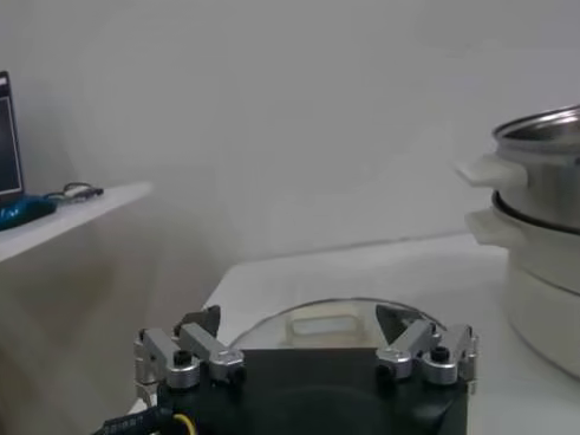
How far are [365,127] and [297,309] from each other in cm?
35.0

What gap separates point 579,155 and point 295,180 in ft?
1.66

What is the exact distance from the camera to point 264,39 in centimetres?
69.0

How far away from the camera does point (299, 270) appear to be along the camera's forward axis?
71.4cm

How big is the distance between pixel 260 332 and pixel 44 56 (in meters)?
0.70

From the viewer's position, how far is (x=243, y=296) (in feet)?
2.14

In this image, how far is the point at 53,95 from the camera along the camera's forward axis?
779 mm

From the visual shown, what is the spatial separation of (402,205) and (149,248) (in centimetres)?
54.0

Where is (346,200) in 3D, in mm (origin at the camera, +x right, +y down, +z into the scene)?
(108, -33, 751)

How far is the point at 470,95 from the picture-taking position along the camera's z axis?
0.67 m

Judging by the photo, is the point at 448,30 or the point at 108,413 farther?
the point at 108,413

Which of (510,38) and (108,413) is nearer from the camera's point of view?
(510,38)

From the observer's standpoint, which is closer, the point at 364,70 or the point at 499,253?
the point at 499,253

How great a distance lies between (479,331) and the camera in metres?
0.45

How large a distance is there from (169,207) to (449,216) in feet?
1.83

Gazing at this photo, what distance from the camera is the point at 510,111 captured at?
26.18 inches

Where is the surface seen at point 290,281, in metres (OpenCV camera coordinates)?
(-0.001, 0.111, 0.670)

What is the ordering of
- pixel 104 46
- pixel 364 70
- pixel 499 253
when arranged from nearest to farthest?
pixel 499 253 → pixel 364 70 → pixel 104 46

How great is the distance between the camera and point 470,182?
36.2cm

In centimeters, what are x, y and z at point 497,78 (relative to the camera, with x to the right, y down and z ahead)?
(34.6, -23.1, 65.4)

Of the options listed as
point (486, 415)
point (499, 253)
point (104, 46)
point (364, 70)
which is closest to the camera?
point (486, 415)

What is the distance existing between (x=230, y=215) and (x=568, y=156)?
0.60m

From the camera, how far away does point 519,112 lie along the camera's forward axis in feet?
2.18
